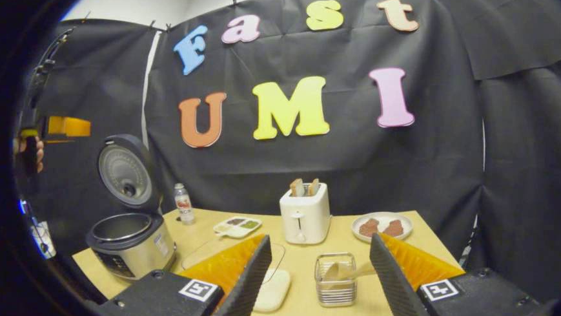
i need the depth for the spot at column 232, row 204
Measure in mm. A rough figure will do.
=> 1027 mm
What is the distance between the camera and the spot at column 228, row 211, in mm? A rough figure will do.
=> 1037 mm
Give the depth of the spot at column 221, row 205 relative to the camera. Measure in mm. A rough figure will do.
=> 1047 mm
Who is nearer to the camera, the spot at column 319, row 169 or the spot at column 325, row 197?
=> The spot at column 325, row 197
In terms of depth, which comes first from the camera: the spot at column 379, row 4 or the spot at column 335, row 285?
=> The spot at column 335, row 285
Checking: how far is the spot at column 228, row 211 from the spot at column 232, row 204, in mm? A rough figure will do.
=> 56 mm
